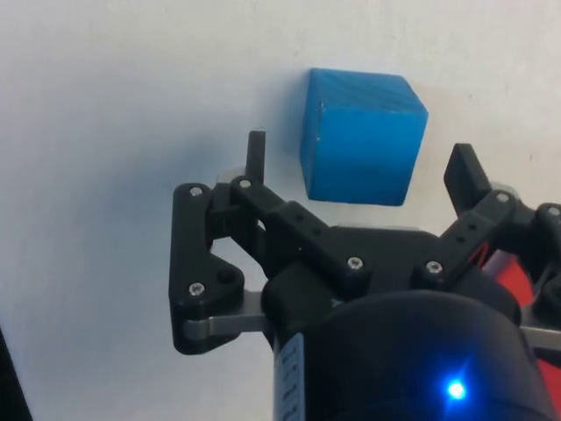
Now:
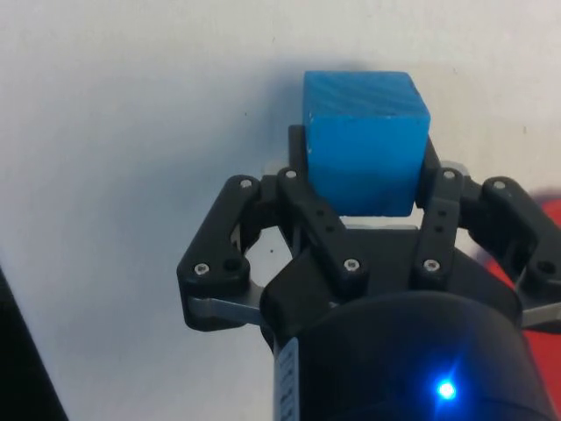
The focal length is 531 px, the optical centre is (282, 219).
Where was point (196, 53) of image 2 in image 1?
[216, 63]
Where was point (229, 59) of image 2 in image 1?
[249, 71]
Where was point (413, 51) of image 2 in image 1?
[433, 75]
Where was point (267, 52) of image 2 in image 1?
[289, 67]
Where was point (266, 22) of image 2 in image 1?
[290, 37]
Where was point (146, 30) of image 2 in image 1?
[166, 36]
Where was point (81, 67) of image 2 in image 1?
[93, 70]
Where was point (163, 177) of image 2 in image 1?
[168, 188]
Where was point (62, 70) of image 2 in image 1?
[73, 72]
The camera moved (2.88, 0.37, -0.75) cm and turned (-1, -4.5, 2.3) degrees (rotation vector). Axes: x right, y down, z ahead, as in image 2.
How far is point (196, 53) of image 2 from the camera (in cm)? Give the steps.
Match in image 1: (216, 63)
Lens distortion: small
Corrected for the turn = (216, 63) rotated by (1, 4.5, -2.3) degrees = (251, 56)
Parallax in x = 251 - 196 = 55 px
Pixels from centre = 251 - 282 = -31 px
Depth = (focal length * move right - pixels from centre * move ahead) / parallax = (531 * 2.88 - (-31) * (-0.75)) / 55 = (1529.28 - 23.25) / 55 = 1506.03 / 55 = 27.4 cm
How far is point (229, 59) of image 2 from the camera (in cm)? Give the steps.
Match in image 1: (249, 71)
Lens distortion: small
Corrected for the turn = (249, 71) rotated by (1, 4.5, -2.3) degrees = (285, 62)
Parallax in x = 285 - 229 = 56 px
Pixels from centre = 285 - 282 = 3 px
Depth = (focal length * move right - pixels from centre * move ahead) / parallax = (531 * 2.88 - 3 * (-0.75)) / 56 = (1529.28 - (-2.25)) / 56 = 1531.53 / 56 = 27.3 cm
